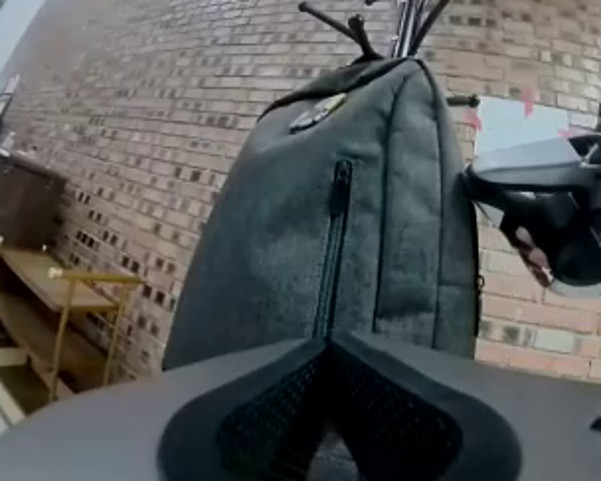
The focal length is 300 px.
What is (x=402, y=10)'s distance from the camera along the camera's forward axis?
386mm

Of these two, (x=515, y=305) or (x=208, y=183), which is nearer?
(x=515, y=305)

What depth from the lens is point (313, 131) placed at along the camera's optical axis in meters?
0.245

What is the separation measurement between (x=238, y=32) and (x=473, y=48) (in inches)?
38.79

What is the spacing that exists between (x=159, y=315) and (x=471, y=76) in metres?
1.361

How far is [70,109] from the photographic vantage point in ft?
5.267

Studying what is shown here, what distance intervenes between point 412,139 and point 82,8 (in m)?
3.459

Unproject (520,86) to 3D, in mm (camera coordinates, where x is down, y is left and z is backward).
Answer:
(-459, -682, -698)

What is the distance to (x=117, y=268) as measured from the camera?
1.187m

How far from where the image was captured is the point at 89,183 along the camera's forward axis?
1.360 m

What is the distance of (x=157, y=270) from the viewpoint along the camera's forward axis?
1.098 metres

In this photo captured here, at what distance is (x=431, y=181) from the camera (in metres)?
0.197

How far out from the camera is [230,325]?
0.724 feet

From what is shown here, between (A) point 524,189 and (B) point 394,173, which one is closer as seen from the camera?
(A) point 524,189

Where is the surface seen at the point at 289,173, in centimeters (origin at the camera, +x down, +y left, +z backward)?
(-5.4, 0.9, -23.7)

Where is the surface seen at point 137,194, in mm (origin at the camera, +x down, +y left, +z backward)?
(-178, 701, -1195)

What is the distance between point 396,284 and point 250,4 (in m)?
1.501

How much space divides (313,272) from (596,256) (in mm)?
202

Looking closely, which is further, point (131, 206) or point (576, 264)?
point (131, 206)

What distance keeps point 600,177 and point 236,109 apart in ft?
3.679

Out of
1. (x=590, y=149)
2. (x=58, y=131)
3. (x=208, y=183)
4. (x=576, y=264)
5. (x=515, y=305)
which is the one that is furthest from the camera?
(x=58, y=131)

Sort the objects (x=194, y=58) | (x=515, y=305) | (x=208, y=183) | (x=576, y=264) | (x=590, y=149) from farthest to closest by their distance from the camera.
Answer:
1. (x=194, y=58)
2. (x=208, y=183)
3. (x=515, y=305)
4. (x=576, y=264)
5. (x=590, y=149)

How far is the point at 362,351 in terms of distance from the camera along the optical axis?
0.316ft
